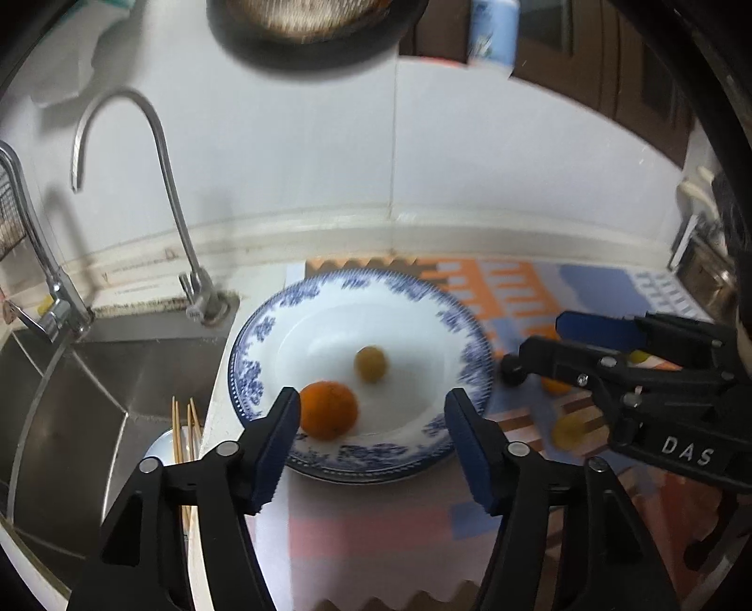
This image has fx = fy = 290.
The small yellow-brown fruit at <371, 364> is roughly 25mm across.
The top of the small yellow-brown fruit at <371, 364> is 23mm above the countertop.
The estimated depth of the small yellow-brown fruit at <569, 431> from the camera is 163mm.
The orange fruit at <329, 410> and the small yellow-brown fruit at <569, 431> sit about 172mm from each other.
